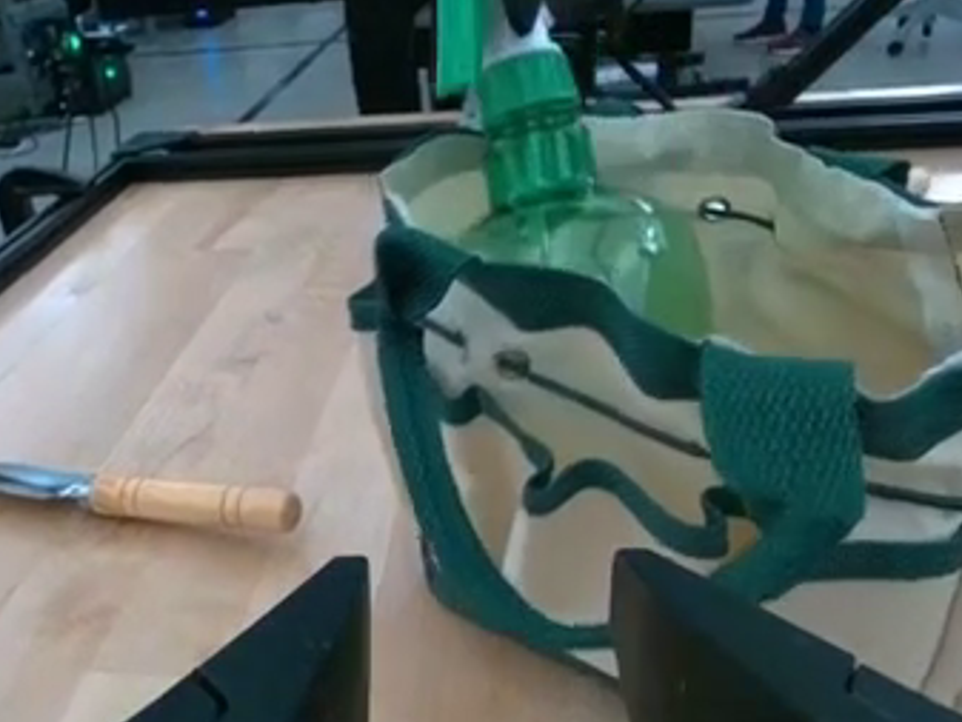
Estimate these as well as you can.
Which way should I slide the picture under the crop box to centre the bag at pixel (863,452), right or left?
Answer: left
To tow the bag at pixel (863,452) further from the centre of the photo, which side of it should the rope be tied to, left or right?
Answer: right
